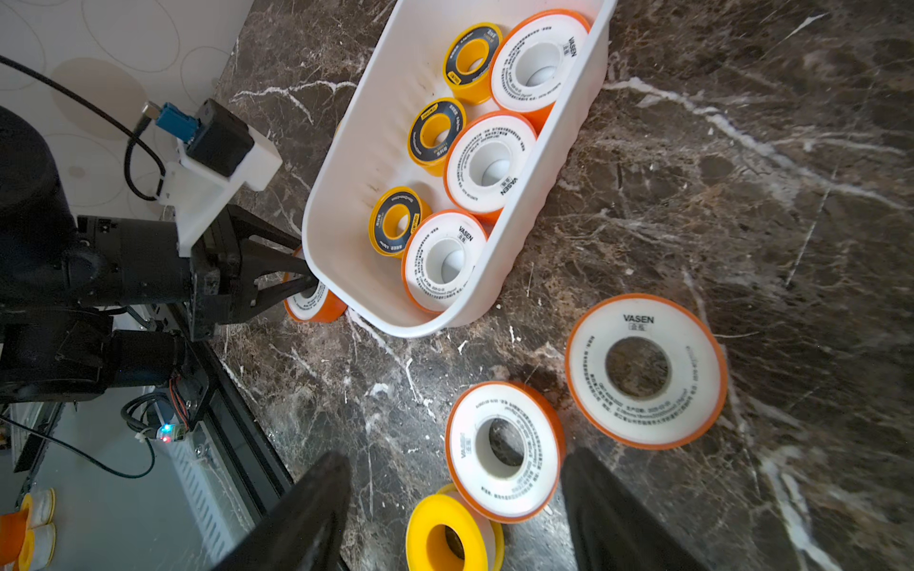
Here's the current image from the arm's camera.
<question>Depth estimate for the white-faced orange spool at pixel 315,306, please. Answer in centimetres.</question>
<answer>29.1 centimetres</answer>
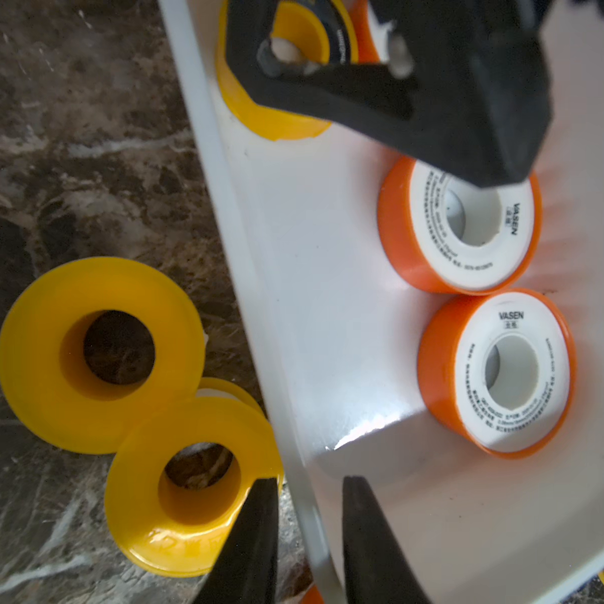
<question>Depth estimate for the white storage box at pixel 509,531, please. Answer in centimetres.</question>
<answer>12.9 centimetres</answer>
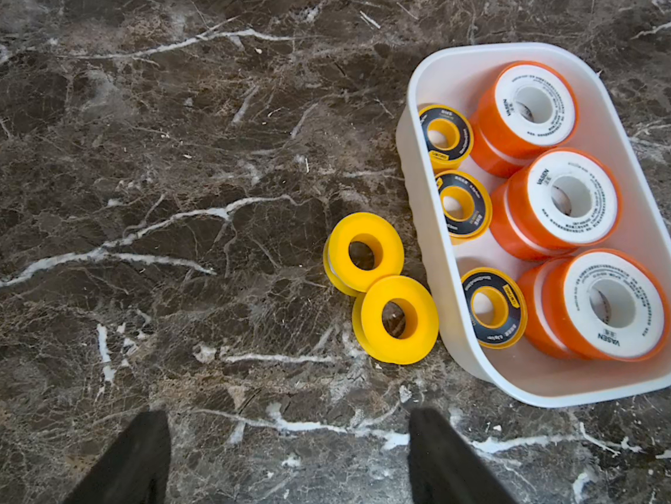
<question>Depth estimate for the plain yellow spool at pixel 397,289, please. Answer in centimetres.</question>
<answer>29.0 centimetres</answer>
